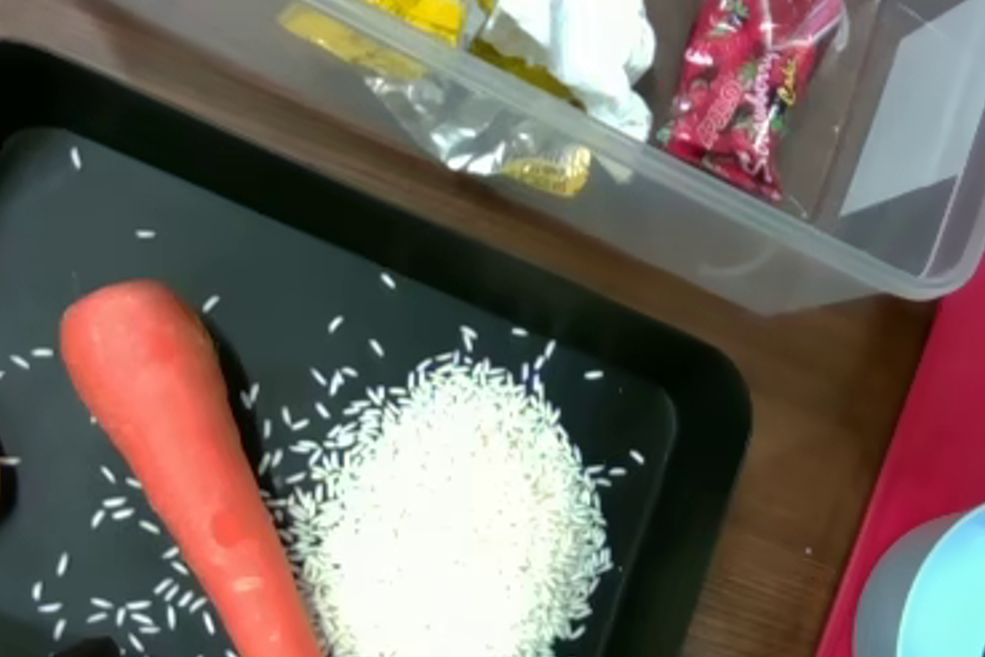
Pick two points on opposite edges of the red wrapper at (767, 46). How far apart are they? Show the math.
True size ~ 4.9 cm
Opposite edges: (697, 20), (815, 64)
Size in pixels = sqrt((815 - 697)**2 + (64 - 20)**2) = 126 px
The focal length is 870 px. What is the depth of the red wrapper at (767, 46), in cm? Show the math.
Depth = focal length * true size / size in pixels = 870 * 4.9 / 126 = 33.8 cm
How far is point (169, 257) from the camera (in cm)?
28.4
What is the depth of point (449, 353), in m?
0.304
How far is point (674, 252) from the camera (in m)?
0.306
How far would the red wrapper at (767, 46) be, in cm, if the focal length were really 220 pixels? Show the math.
Depth = focal length * true size / size in pixels = 220 * 4.9 / 126 = 8.6 cm
